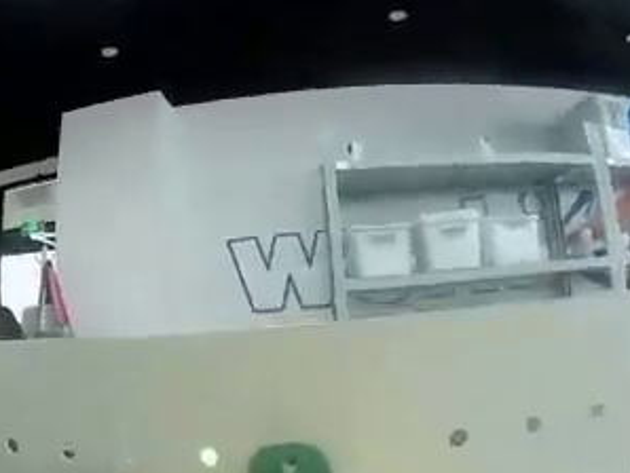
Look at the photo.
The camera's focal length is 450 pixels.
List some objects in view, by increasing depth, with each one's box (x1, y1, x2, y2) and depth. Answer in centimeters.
- white storage bin: [480, 215, 548, 266], 192.4 cm
- white storage bin: [416, 209, 482, 270], 193.9 cm
- white storage bin: [347, 222, 414, 277], 200.4 cm
- gray metal shelf: [334, 152, 592, 198], 213.9 cm

